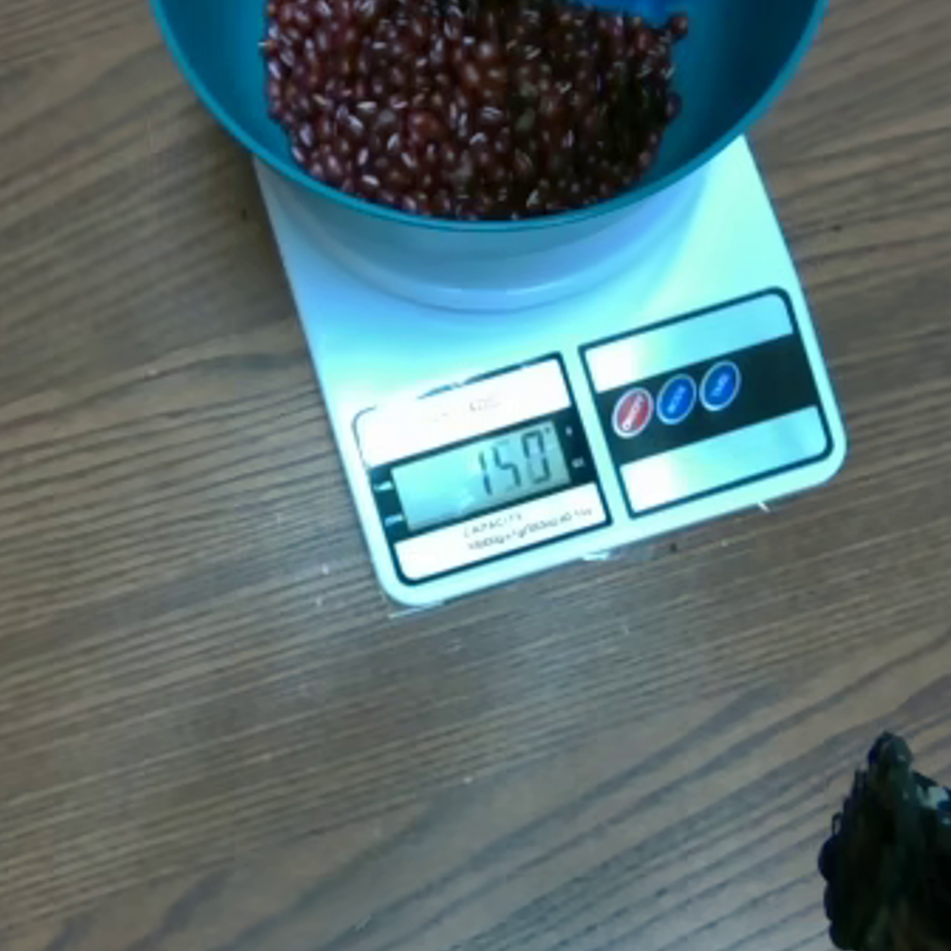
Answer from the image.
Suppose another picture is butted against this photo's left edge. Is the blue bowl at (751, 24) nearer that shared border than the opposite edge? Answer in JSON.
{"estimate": "no"}
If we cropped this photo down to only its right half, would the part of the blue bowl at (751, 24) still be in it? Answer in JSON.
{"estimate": "yes"}
